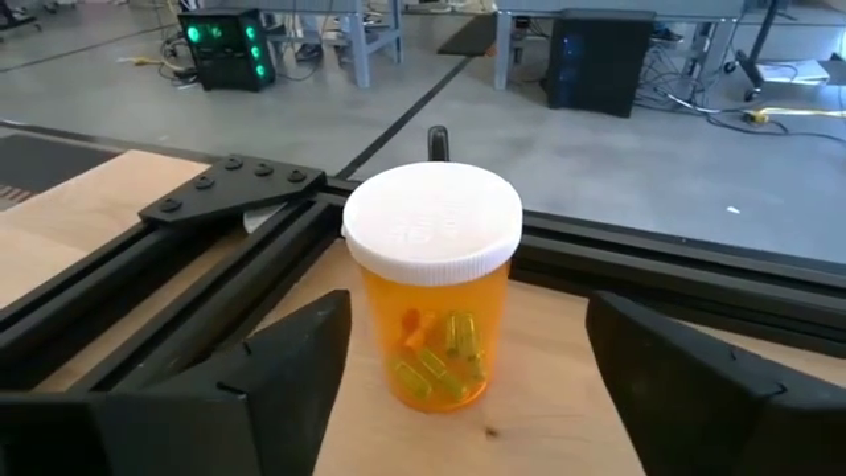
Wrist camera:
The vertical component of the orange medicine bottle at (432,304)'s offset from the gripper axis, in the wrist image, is 0.3 inches up.
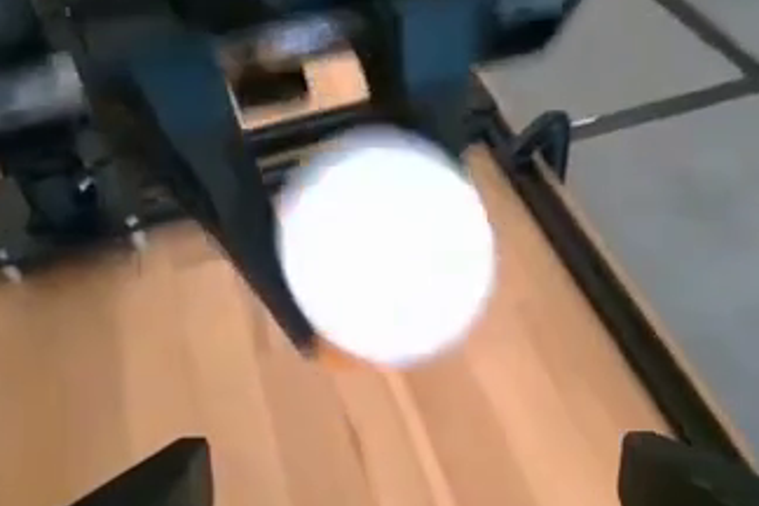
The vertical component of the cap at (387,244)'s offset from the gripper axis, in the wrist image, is 0.7 inches up.
